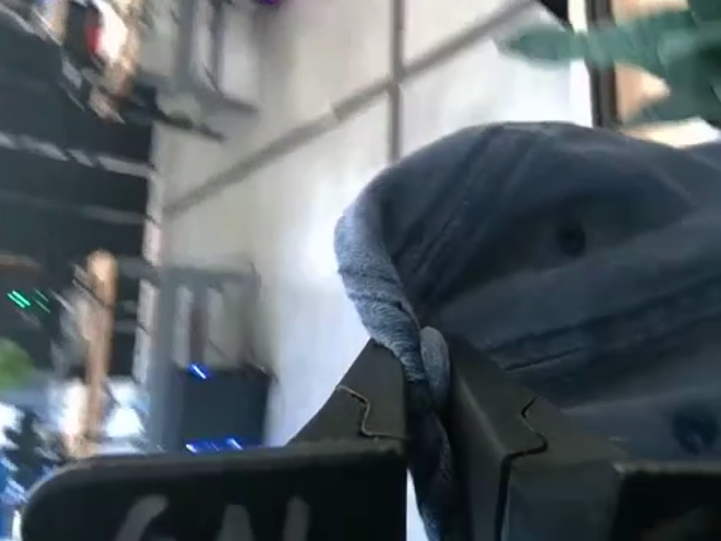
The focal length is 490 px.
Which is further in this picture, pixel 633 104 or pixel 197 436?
pixel 197 436

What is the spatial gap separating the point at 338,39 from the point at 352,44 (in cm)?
13.6

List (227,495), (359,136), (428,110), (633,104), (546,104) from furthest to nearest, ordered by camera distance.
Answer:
(359,136)
(428,110)
(546,104)
(633,104)
(227,495)

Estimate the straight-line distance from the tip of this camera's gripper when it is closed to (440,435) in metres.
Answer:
0.023

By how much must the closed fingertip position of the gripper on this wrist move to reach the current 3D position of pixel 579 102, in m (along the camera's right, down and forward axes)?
(0.201, -0.187, 0.362)

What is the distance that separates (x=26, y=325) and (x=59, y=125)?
1.387 metres

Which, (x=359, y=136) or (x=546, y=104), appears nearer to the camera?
(x=546, y=104)

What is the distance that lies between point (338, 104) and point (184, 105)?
1.384 metres

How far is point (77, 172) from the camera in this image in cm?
353.6

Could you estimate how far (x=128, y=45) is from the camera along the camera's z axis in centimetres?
277.4

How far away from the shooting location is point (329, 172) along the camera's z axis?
8.241 ft

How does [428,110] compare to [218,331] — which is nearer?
[428,110]

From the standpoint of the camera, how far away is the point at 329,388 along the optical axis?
2.315 metres

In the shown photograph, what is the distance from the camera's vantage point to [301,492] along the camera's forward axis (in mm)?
35

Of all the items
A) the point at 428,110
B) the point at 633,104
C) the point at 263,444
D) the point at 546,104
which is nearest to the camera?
the point at 633,104

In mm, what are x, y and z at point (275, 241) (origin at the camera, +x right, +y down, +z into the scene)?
(-488, -171, 2877)

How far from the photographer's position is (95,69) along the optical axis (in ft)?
9.548

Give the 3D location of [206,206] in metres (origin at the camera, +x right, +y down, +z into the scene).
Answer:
(-1.138, -0.476, 3.706)

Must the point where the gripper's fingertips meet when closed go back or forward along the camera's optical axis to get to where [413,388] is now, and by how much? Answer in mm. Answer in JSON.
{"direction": "back", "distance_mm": 32}

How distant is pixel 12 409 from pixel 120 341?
58.4 centimetres

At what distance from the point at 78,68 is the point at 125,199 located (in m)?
1.007

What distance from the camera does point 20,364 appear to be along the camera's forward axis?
2.636 m

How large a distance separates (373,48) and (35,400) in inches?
97.71

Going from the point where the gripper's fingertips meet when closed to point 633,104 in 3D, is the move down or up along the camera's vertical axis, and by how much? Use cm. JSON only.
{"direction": "up", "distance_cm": 17.2}

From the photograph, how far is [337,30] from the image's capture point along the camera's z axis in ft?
8.537

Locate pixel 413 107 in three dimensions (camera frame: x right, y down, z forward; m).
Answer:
(0.231, -0.699, 2.077)

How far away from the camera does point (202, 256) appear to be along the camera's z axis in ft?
12.083
